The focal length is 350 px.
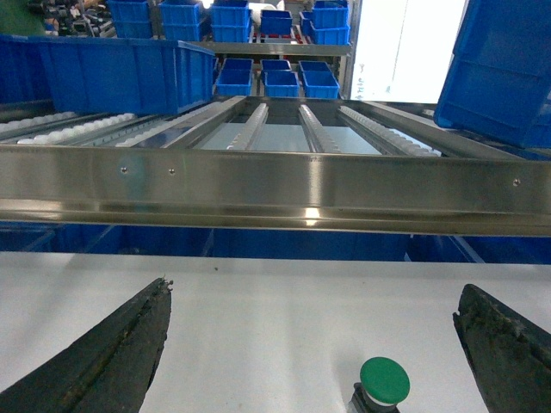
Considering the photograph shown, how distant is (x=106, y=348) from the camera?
2.73 inches

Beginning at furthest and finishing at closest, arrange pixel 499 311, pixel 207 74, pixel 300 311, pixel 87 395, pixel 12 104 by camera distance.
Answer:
pixel 207 74, pixel 12 104, pixel 300 311, pixel 499 311, pixel 87 395

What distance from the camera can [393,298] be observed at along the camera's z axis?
45.0 centimetres

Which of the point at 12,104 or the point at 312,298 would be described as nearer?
the point at 312,298

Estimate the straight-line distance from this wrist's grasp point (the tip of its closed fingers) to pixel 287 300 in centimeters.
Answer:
34.5

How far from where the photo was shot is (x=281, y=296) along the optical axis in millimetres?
442

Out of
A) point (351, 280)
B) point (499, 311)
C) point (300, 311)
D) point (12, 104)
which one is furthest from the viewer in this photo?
point (12, 104)

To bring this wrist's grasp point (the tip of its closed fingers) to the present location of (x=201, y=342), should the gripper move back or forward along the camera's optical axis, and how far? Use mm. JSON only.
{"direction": "forward", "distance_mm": 274}

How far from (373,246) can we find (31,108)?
2.898 feet

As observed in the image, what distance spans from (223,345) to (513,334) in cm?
33.9

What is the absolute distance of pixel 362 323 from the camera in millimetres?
409

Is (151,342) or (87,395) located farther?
(151,342)

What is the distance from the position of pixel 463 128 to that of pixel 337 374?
0.572m

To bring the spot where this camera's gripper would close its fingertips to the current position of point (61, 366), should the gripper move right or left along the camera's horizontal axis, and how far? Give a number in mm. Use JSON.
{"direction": "left", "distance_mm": 52}

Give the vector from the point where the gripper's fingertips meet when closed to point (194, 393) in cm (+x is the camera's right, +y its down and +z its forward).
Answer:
(-9.4, 15.0, 22.4)

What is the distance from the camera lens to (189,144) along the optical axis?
19.11 inches

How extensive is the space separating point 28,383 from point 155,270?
432mm

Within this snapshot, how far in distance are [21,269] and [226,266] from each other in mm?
280

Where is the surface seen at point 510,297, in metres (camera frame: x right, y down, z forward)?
(0.310, 0.115, 0.467)

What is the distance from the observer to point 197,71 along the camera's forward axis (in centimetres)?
98.3

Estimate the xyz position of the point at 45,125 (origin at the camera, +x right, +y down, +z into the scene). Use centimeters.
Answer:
(-53.0, -19.6, 75.4)

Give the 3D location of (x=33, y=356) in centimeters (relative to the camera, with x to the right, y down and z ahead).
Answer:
(-26.2, 15.0, 35.5)

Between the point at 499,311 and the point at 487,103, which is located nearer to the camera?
the point at 499,311

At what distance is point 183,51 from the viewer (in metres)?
0.852

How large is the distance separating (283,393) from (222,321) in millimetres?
113

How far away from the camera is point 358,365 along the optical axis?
0.360 meters

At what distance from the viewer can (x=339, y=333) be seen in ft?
1.299
